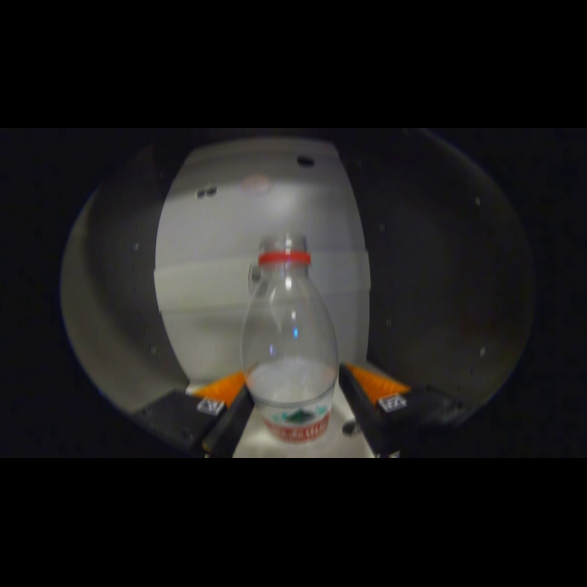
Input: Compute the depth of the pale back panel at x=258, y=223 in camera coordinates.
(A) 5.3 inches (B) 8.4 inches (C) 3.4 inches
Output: B
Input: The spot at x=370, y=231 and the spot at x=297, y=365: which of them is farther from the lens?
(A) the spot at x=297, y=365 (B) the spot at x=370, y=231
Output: B
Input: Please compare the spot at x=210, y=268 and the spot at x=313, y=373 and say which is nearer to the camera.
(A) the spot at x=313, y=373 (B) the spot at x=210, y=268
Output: A
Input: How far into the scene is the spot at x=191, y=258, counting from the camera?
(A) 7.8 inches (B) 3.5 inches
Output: A
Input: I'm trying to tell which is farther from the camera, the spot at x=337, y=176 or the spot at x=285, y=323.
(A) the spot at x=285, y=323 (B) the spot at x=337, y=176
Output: B
